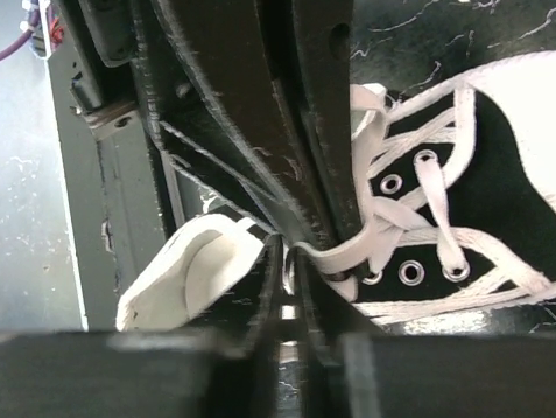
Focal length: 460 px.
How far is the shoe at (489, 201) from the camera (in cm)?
16.9
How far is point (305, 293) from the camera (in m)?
0.110
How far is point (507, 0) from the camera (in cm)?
19.9
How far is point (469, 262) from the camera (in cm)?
15.5
